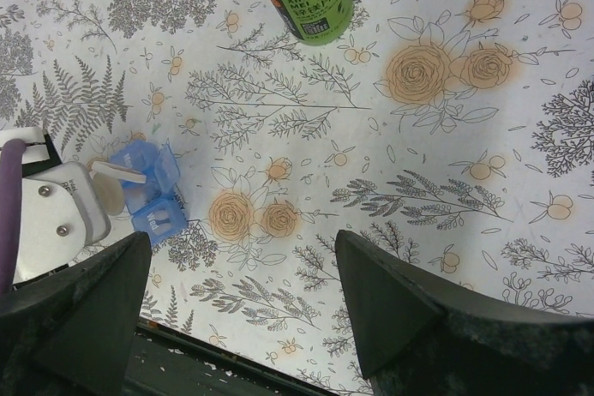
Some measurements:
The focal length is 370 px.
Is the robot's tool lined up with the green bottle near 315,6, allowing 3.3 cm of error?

no

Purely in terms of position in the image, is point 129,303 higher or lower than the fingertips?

lower

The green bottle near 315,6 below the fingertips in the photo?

no

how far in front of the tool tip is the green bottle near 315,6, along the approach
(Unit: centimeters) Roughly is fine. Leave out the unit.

15

